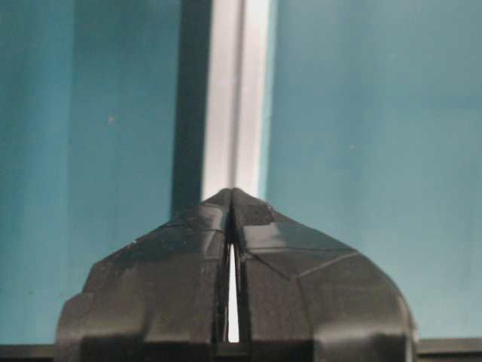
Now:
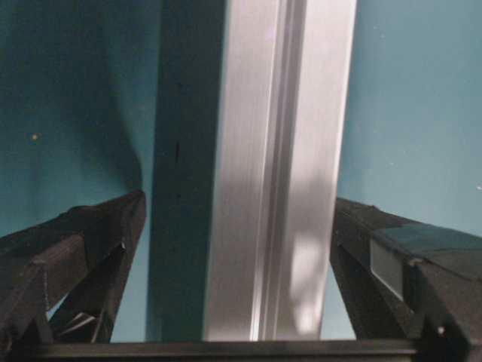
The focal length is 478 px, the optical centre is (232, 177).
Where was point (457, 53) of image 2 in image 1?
[336, 77]
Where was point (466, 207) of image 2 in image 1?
[347, 161]
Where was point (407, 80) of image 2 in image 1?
[310, 91]
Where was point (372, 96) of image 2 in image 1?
[291, 99]
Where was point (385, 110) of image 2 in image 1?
[299, 107]
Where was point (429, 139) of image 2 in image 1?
[324, 123]
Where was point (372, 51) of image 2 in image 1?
[290, 76]
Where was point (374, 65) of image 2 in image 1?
[292, 83]
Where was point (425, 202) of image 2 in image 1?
[324, 158]
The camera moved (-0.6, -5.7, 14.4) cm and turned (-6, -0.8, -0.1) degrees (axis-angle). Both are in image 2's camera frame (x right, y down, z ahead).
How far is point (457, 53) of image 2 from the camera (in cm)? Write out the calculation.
Same point in image 1: (336, 77)
Lens distortion: small
Corrected for the turn = (336, 77) rotated by (6, 0.8, 0.1) degrees = (346, 23)
Disparity in x = 346 − 457 = -111 px
Pixels from centre = 346 − 232 = 114 px
Depth = (focal length × move right − pixels from centre × move ahead) ÷ disparity = (478 × (-0.6) − 114 × 14.4) ÷ (-111) = (-286.8 − 1641.6) ÷ (-111) = -1928.4 ÷ (-111) = 17.4 cm
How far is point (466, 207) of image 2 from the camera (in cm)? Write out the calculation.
Same point in image 1: (347, 161)
Lens distortion: small
Corrected for the turn = (347, 161) rotated by (6, 0.8, 0.1) degrees = (355, 111)
Disparity in x = 355 − 466 = -111 px
Pixels from centre = 355 − 232 = 123 px
Depth = (focal length × move right − pixels from centre × move ahead) ÷ disparity = (478 × (-0.6) − 123 × 14.4) ÷ (-111) = (-286.8 − 1771.2) ÷ (-111) = -2058 ÷ (-111) = 18.5 cm
